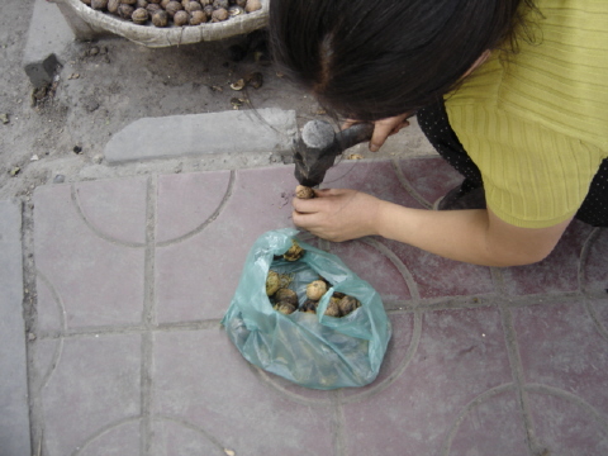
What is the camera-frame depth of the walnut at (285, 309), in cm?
162.9
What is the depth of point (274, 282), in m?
1.674
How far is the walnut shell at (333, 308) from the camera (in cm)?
163.1
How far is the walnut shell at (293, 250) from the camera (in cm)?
174.5
